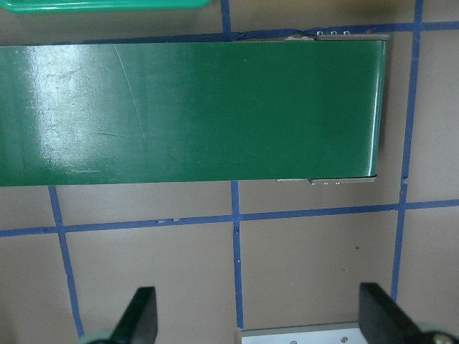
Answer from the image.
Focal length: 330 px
Q: How far should the end effector advance along its axis to be level with the long dark green conveyor belt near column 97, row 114? A rough figure will do. Use a full sentence.
A: The along-axis distance from the fingertips to the long dark green conveyor belt works out to 21 centimeters.
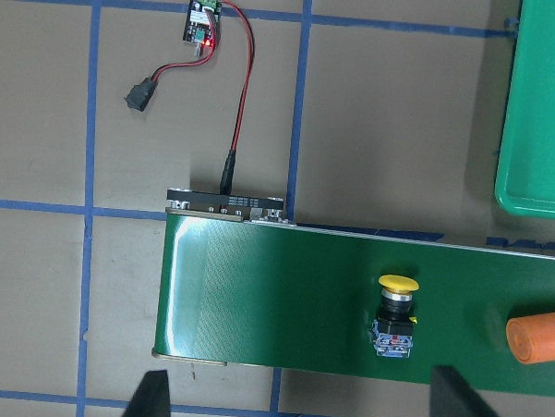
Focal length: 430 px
Q: How far should the end effector advance along its axis to be level with the plain orange cylinder? A rough figure will do. Use a full sentence.
A: The along-axis distance from the fingertips to the plain orange cylinder works out to 26 centimeters.
